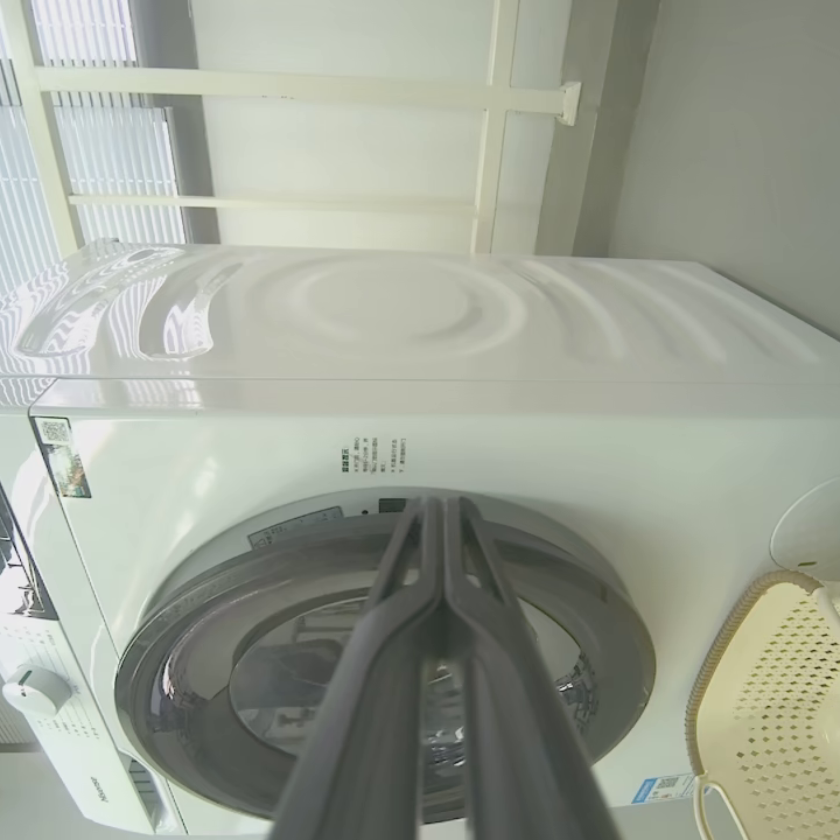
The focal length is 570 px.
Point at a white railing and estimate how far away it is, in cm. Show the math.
Pixel: (491, 97)
Edge pixels: (28, 127), (504, 127)
Span in pixels = 504 - 28 = 476 px
Physical span ≈ 92.8 cm
Depth = focal length · physical span / span in pixels = 570 · 92.8 / 476 = 111.1 cm
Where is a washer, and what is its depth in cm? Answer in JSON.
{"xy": [165, 441], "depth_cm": 39.4}
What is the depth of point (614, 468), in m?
0.44
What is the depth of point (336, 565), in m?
0.41
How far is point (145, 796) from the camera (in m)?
0.64
